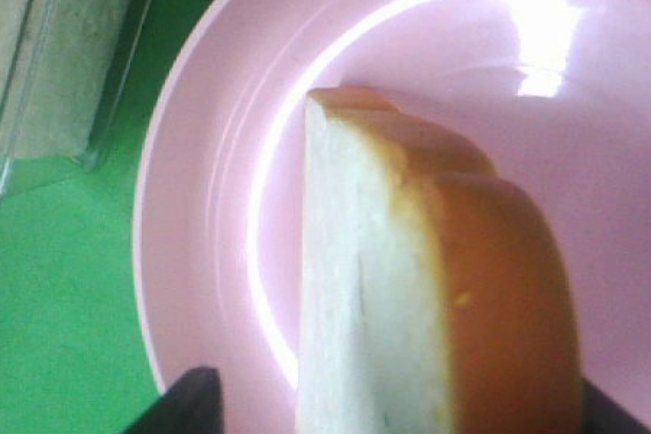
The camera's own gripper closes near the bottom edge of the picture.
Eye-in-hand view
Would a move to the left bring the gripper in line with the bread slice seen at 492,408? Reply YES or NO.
NO.
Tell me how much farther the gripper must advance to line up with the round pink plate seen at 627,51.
2.7 inches.
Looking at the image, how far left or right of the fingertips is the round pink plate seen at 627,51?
Right by 2.5 inches.
